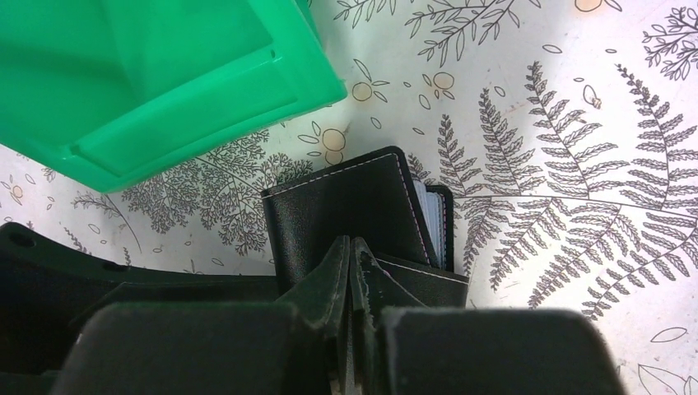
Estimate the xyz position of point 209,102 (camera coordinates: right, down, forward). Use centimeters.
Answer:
(-5.0, -3.5, 12.5)

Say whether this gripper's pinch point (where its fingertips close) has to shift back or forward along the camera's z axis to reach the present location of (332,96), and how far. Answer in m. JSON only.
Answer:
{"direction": "back", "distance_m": 0.026}

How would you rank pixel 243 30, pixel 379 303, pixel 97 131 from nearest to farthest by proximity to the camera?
pixel 379 303
pixel 97 131
pixel 243 30

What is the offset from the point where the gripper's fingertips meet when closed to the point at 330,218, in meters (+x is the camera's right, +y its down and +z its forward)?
(-0.009, -0.011, 0.004)

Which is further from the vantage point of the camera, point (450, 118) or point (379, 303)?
point (450, 118)

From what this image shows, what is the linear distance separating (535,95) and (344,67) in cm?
7.7

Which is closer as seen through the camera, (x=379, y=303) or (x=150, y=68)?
(x=379, y=303)

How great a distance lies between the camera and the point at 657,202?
0.132 meters

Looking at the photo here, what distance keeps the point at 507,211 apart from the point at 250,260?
4.85 inches

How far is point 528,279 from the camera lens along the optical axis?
0.148 meters

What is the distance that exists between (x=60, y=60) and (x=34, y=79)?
0.054 feet

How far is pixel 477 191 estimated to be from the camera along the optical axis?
0.483 feet

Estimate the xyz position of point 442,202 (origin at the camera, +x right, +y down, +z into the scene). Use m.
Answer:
(0.038, 0.001, 0.151)

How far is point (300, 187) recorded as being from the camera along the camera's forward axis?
15.7 cm

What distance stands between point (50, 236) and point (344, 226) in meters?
0.190

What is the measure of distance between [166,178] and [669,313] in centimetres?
23.2

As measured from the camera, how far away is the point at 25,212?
0.215 metres

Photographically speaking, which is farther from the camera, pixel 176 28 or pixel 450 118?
pixel 176 28

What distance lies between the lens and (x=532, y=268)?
14.7 centimetres

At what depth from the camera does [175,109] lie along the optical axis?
126 millimetres

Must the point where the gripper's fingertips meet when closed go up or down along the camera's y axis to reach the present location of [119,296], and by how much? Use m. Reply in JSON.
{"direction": "down", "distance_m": 0.020}

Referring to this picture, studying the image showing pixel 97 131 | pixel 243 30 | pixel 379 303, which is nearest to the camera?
pixel 379 303

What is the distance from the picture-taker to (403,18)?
142 mm

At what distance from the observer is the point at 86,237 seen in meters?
0.206

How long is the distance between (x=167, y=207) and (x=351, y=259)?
0.122 meters

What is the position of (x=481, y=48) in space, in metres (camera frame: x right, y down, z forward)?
(0.050, -0.060, 0.137)

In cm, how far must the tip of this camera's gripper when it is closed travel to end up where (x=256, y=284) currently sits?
5.0
